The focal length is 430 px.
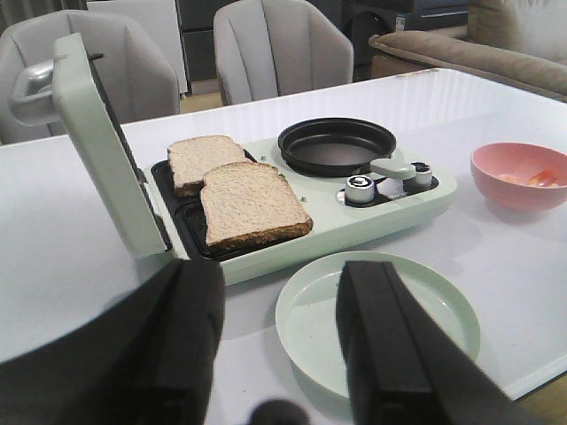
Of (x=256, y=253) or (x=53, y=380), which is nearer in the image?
(x=53, y=380)

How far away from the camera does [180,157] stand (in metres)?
0.577

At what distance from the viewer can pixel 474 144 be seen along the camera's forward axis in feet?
2.486

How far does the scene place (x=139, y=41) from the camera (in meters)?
1.218

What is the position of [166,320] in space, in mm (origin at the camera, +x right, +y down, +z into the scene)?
(-24, 27, 91)

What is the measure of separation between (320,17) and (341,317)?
1427 millimetres

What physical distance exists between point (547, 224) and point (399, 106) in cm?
45.6

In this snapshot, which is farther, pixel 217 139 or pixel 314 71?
pixel 314 71

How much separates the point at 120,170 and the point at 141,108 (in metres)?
0.998

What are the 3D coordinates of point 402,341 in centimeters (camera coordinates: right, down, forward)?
(2.3, 2.9, 8.4)

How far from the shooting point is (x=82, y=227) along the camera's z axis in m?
0.580

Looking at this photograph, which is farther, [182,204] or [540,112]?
[540,112]

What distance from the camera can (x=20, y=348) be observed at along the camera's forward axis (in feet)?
1.345

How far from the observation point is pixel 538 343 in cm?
39.5

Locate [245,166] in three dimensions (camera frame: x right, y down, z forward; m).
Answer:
(-0.047, -0.032, 0.526)

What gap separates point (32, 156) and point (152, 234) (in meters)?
0.545

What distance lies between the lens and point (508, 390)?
35.5cm

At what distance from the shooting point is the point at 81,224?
584mm

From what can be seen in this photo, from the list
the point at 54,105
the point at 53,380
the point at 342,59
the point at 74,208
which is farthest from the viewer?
the point at 342,59

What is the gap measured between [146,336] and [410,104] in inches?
37.16

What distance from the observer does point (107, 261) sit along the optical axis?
20.29 inches

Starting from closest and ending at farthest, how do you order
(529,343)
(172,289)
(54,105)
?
(172,289)
(54,105)
(529,343)

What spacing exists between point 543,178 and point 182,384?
63.6cm
